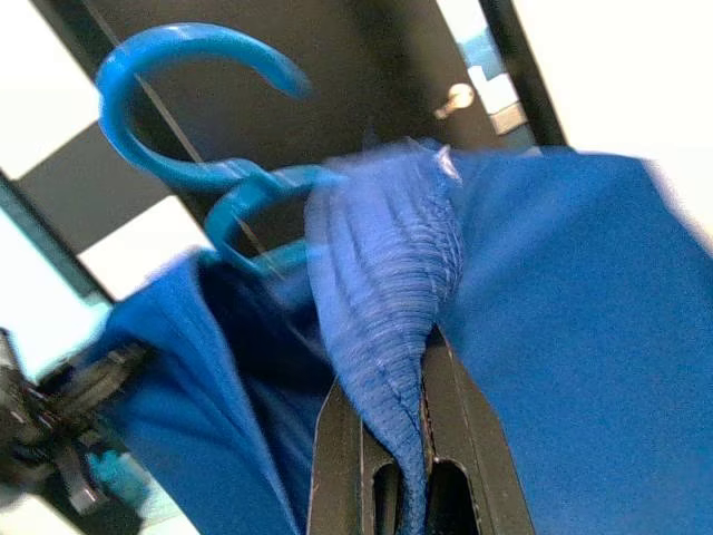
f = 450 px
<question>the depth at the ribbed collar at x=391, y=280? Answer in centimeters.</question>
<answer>It's roughly 8.4 cm from the lens.</answer>
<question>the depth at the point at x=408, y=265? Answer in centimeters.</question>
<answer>It's roughly 8.7 cm from the lens.</answer>
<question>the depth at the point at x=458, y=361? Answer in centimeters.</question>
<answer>It's roughly 8.0 cm from the lens.</answer>
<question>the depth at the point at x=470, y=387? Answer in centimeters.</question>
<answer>It's roughly 7.6 cm from the lens.</answer>
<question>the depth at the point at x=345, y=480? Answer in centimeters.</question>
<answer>It's roughly 6.5 cm from the lens.</answer>
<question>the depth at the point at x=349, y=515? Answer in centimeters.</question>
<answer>It's roughly 6.2 cm from the lens.</answer>
